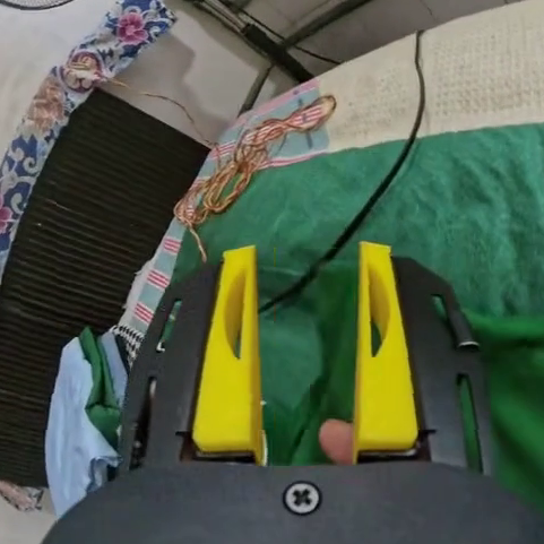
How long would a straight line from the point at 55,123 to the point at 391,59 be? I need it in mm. ~1051 millimetres
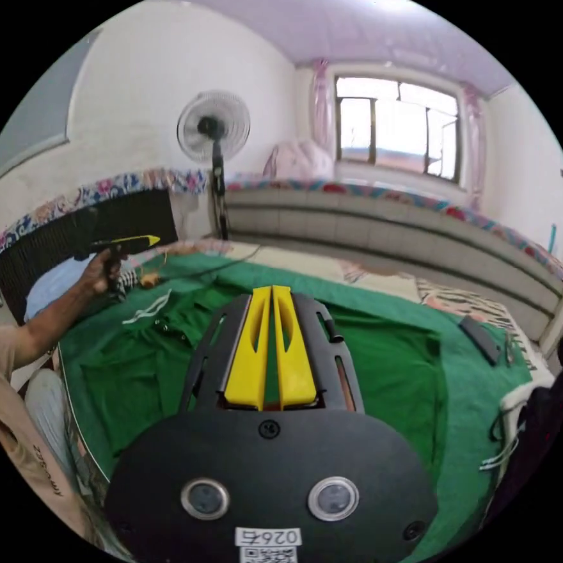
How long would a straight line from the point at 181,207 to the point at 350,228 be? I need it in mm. ~1595 millimetres
